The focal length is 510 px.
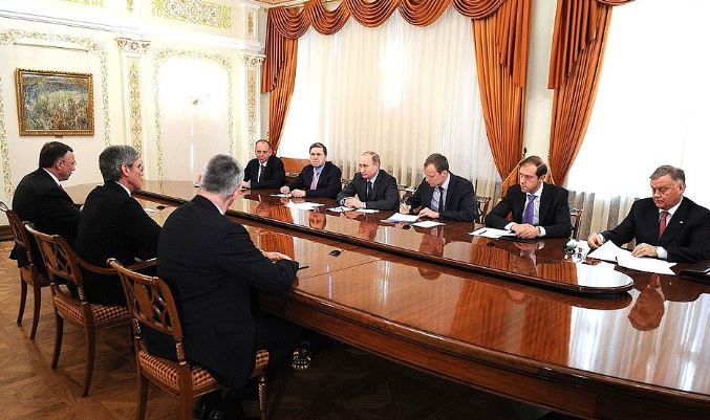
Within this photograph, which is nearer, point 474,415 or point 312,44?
point 474,415

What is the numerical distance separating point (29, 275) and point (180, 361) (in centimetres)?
192

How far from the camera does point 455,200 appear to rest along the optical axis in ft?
13.4

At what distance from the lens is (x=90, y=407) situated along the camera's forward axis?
97.4 inches

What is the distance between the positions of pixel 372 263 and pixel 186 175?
5615 millimetres

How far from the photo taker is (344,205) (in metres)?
4.32

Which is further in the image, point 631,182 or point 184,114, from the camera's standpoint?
point 184,114

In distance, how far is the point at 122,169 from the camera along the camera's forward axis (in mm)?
2752

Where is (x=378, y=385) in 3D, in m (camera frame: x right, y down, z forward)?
(0.13, 0.96, 2.77)

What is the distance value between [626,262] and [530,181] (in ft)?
3.47

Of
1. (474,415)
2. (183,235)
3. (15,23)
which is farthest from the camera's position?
(15,23)

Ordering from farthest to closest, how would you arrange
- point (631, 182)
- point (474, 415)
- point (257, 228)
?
1. point (631, 182)
2. point (257, 228)
3. point (474, 415)

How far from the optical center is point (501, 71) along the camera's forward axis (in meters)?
5.18

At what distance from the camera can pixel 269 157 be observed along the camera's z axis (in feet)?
19.2

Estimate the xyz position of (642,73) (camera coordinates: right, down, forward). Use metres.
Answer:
(2.54, -1.20, 4.50)

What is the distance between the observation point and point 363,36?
6594mm

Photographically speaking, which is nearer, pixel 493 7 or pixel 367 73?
pixel 493 7

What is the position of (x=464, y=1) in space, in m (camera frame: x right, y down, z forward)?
(1.14, -2.17, 5.31)

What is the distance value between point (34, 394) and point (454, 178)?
123 inches

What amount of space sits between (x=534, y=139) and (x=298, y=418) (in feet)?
12.6

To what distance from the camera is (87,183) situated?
603cm

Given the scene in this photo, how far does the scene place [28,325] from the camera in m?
3.45

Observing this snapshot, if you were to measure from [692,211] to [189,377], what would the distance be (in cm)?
287
